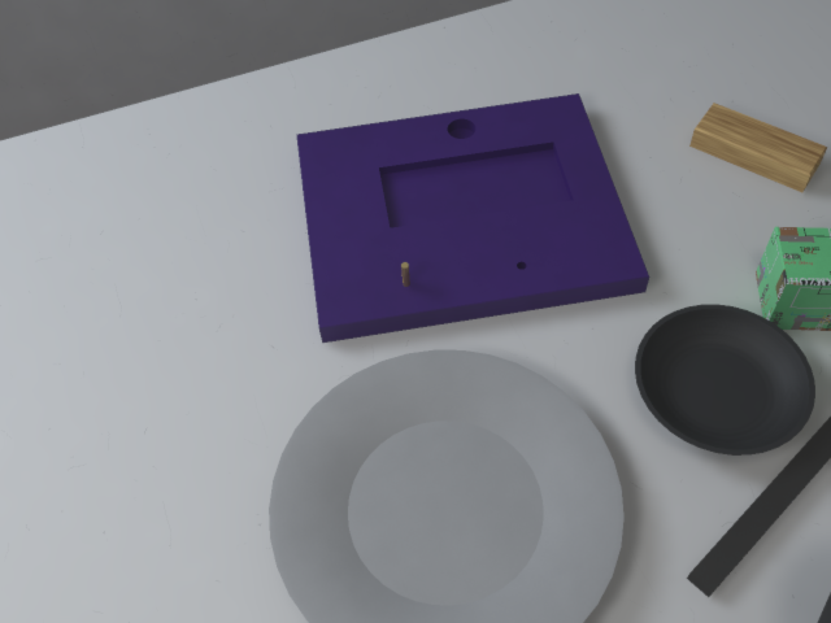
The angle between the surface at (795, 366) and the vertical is 40°.
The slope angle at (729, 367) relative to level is 0°.
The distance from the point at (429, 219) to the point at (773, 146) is 8.6 inches.
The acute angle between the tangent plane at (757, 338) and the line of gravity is 47°.
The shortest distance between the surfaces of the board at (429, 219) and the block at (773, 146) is 2.4 inches.
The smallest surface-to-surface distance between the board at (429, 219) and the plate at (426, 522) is 1.0 inches.
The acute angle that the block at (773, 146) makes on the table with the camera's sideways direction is 35°.
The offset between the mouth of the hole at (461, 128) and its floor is 0.3 inches.
